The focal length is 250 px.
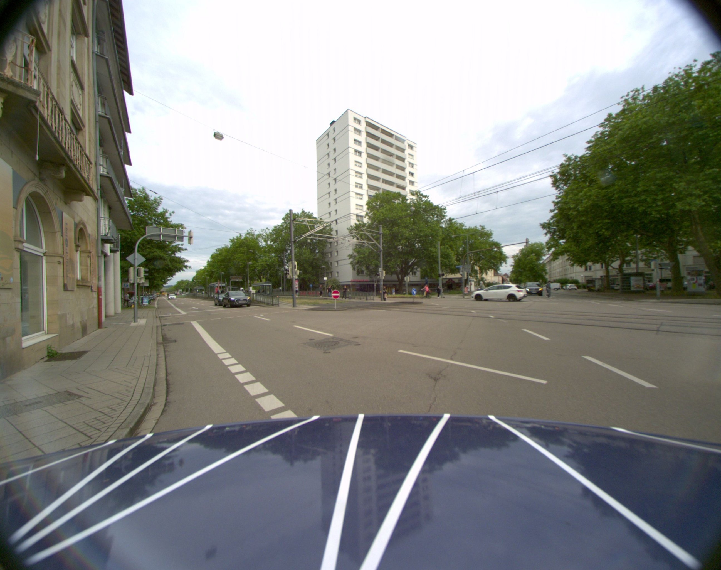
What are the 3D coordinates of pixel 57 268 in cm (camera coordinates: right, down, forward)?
(-827, -53, 688)

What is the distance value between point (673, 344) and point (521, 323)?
12.8ft

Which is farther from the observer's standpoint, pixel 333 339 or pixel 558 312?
pixel 558 312

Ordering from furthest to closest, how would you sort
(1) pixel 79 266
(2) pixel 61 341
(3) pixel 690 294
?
(3) pixel 690 294 → (1) pixel 79 266 → (2) pixel 61 341

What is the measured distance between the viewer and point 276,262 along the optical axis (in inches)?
2411

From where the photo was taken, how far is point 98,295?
1076 cm

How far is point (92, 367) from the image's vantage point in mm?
5805

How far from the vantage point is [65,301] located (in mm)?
7391

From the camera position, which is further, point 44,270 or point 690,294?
point 690,294

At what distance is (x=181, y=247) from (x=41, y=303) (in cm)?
2886

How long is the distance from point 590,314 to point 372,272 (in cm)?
4406

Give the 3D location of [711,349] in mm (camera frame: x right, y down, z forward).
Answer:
(7703, 1358, 5571)

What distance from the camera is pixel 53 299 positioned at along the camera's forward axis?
665 cm

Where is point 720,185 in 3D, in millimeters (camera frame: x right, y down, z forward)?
(23991, -6824, 16928)

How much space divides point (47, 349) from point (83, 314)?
379 cm

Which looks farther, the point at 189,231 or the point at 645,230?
the point at 645,230

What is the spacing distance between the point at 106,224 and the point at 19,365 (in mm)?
13475

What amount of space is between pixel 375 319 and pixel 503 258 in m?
59.6

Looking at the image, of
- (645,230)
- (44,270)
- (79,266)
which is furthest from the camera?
(645,230)

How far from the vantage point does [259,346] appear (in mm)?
7971

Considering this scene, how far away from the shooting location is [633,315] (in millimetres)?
11493

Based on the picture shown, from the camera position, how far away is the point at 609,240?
35568 mm

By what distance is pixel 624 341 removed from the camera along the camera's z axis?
6582mm
